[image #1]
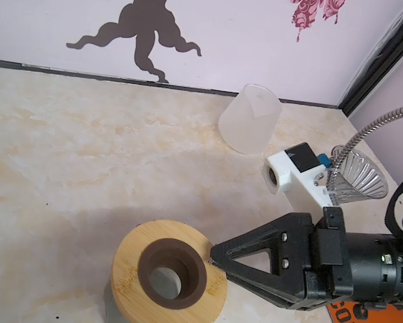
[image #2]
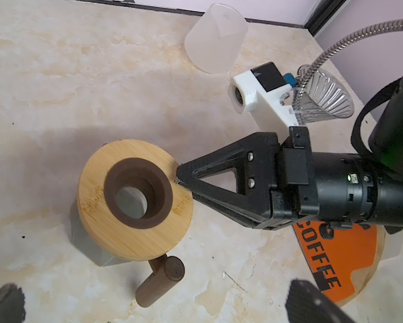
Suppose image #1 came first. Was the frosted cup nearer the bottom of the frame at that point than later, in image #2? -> yes
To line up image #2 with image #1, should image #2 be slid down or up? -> down
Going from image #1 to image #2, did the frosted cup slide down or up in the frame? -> up
